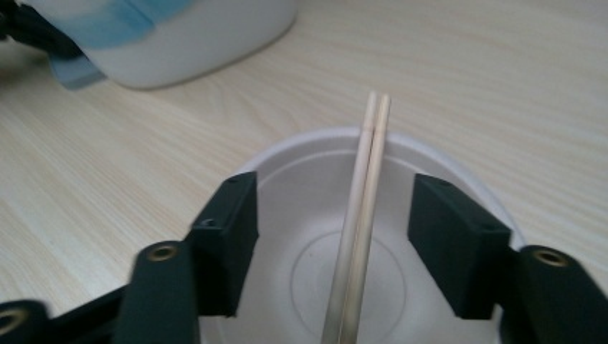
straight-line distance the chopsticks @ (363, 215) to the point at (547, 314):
6.8 cm
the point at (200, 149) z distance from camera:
20.8 cm
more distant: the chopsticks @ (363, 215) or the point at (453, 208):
The chopsticks @ (363, 215)
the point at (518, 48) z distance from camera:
24.6 cm
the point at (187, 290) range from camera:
5.8 cm
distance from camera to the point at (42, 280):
16.7 cm
